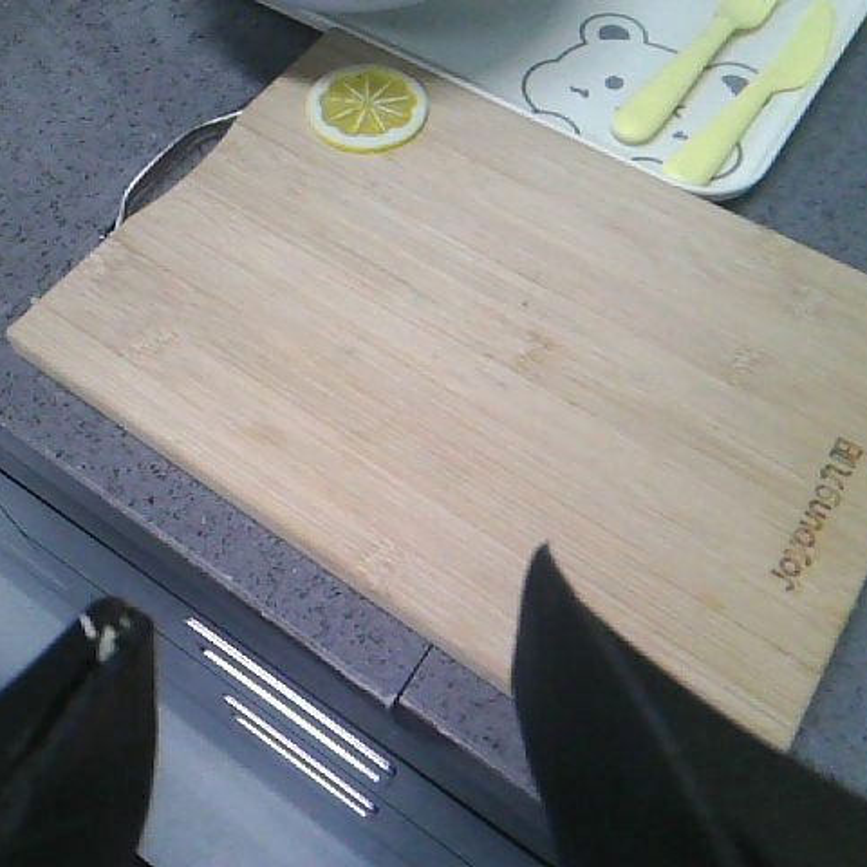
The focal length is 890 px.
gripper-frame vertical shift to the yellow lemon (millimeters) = up by 57
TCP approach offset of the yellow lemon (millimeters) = 358
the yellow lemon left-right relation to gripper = right
